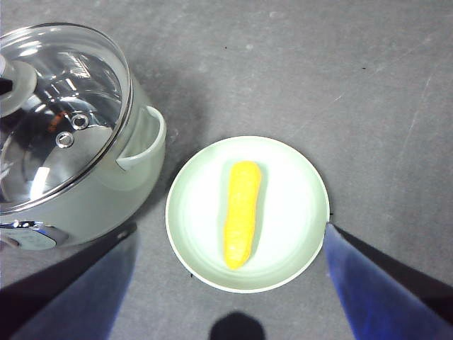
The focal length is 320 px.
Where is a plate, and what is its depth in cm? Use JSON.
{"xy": [293, 200], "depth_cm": 40.7}
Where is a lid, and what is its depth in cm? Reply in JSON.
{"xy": [65, 105], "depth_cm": 45.1}
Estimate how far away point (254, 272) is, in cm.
37.3
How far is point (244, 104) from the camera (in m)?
0.49
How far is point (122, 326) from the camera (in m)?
0.37
